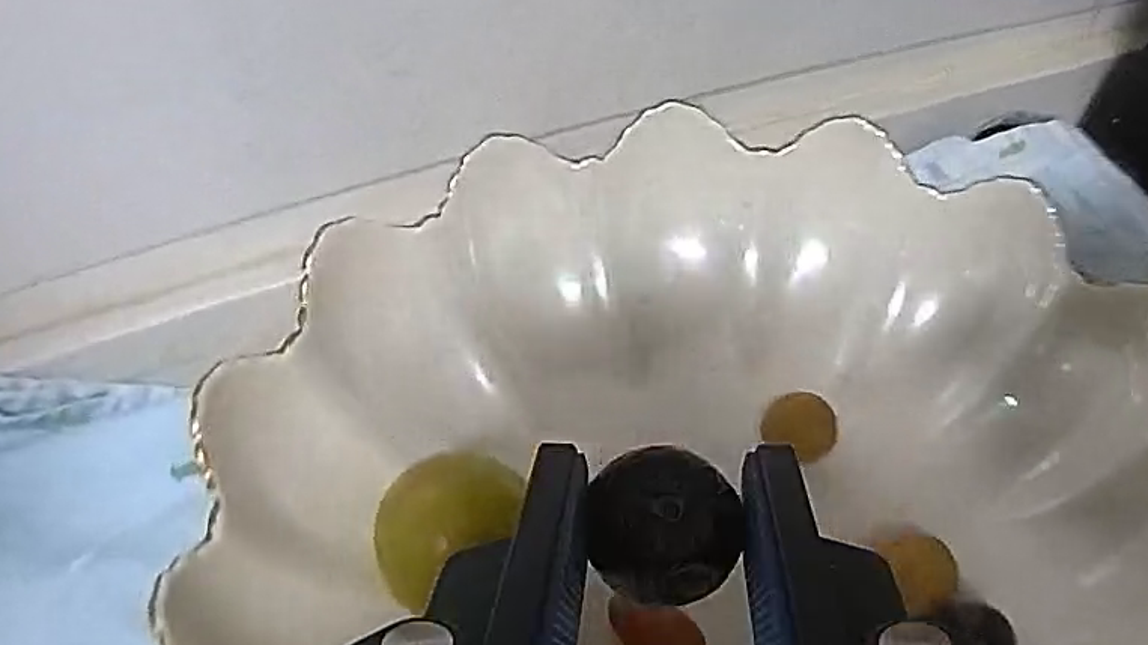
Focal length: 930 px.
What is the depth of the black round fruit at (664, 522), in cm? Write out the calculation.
Physical size ~ 2.1 cm
Edges: (664, 445), (664, 605)
Apparent size = 605 - 445 = 160 px
Distance = focal length * physical size / apparent size = 930 * 2.1 / 160 = 12.2 cm
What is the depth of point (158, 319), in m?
0.280
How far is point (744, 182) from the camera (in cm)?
31.1
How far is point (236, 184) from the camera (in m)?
0.277
